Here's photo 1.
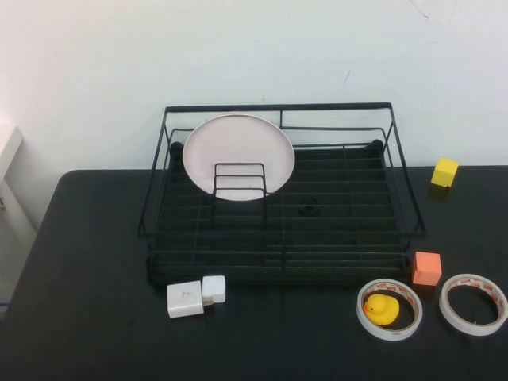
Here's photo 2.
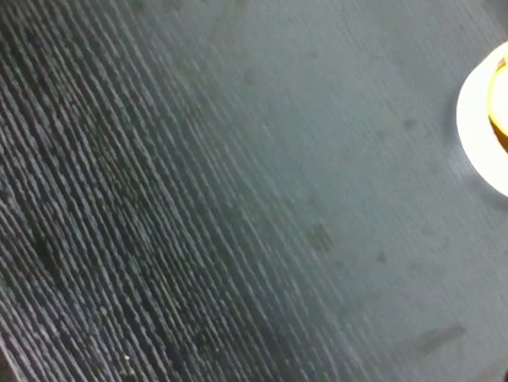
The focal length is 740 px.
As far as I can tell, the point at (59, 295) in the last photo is 13 inches from the camera.
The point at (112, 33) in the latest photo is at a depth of 15 inches.
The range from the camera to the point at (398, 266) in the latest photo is 15 inches.
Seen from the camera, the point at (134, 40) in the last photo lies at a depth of 15 inches.
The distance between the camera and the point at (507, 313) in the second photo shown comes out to 15 inches.
